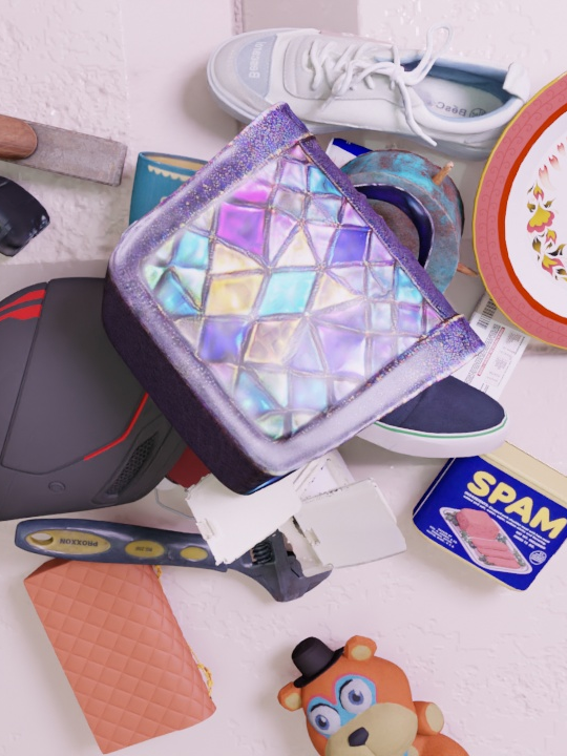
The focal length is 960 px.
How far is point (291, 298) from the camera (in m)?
0.577
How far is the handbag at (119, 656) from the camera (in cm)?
85.4
